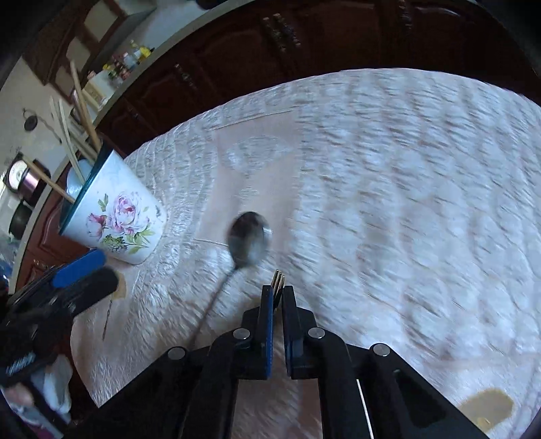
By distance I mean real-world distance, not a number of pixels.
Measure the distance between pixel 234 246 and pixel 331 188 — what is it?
0.277 feet

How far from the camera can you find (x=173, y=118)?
811mm

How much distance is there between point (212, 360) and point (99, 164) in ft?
0.661

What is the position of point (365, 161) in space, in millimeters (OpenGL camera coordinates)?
(71, 60, -140)

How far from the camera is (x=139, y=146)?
3.239ft

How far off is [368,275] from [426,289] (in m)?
0.039

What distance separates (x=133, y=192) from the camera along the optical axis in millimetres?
185

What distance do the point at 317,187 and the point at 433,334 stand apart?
0.130 meters

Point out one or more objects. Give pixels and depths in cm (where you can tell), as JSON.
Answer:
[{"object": "white cup", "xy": [115, 223], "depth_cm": 16.8}, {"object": "metal spoon", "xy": [249, 236], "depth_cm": 14.8}, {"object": "fork", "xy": [278, 282], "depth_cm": 13.3}, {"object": "brown stain", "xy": [487, 407]}, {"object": "pale quilted cloth", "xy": [389, 176], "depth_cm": 13.0}]

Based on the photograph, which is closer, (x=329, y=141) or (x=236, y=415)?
(x=236, y=415)

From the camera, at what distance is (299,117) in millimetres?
164

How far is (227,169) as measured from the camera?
20.5 cm

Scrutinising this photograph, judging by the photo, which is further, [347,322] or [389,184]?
[389,184]

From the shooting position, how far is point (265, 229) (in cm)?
15.2

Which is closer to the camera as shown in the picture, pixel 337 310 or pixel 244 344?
pixel 244 344

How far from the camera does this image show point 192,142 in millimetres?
227

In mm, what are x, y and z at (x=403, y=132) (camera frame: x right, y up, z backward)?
(104, 85, -124)

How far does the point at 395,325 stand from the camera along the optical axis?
95 millimetres
